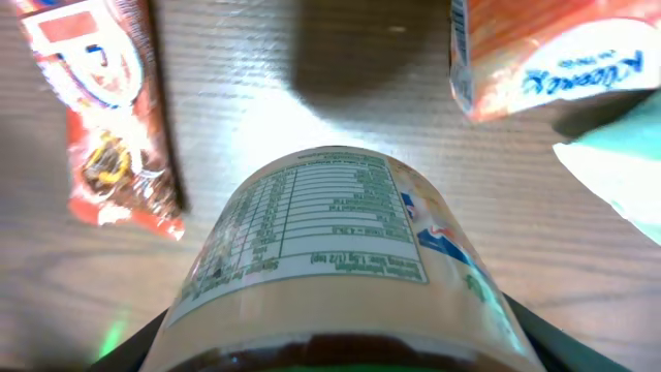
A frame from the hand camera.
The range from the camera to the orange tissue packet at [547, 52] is 87 mm.
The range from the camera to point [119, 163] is 136 mm.
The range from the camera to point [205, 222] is 179 mm.
